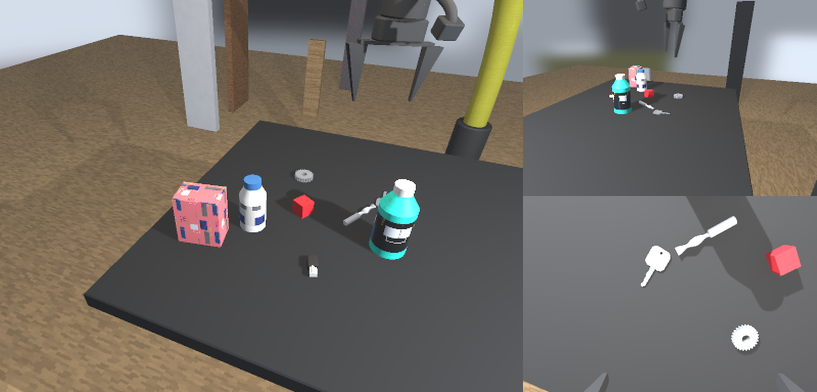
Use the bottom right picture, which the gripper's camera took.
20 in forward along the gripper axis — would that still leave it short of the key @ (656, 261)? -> No.
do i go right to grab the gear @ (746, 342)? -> Yes.
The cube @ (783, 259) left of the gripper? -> No.
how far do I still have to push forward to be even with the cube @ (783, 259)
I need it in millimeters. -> 177
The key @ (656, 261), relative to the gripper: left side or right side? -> left
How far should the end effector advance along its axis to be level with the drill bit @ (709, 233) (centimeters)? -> 19.0
